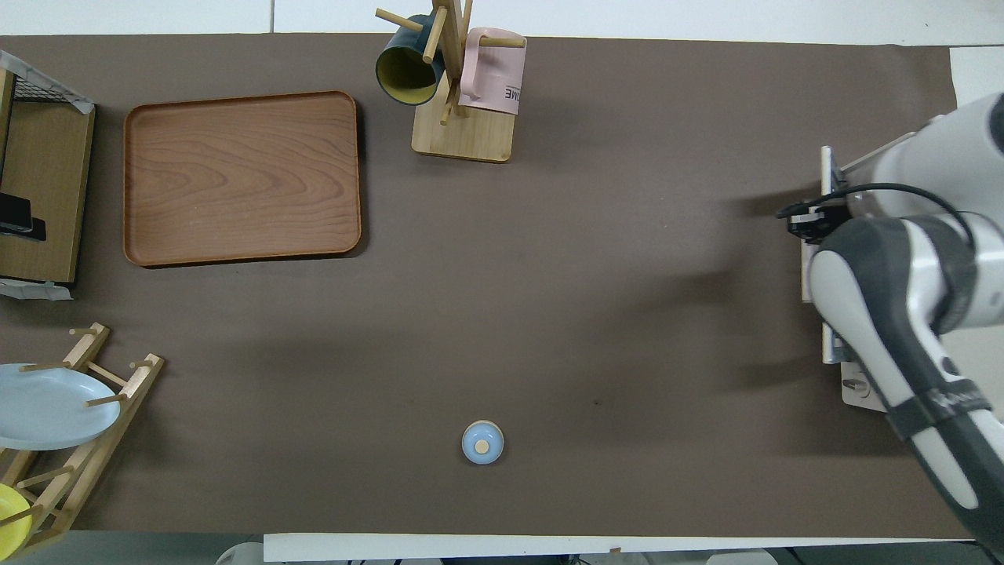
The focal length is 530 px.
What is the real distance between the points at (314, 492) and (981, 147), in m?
0.88
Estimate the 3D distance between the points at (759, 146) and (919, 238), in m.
0.51
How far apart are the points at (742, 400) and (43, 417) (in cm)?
100.1
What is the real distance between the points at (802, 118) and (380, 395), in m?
0.82
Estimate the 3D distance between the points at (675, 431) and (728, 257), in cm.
28.8
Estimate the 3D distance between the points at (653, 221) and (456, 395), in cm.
42.2
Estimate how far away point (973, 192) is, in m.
0.40
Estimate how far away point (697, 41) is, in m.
0.89
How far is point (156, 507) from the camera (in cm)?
81.2
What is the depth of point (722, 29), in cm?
89.2
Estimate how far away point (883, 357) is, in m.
0.39
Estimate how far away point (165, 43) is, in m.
0.89
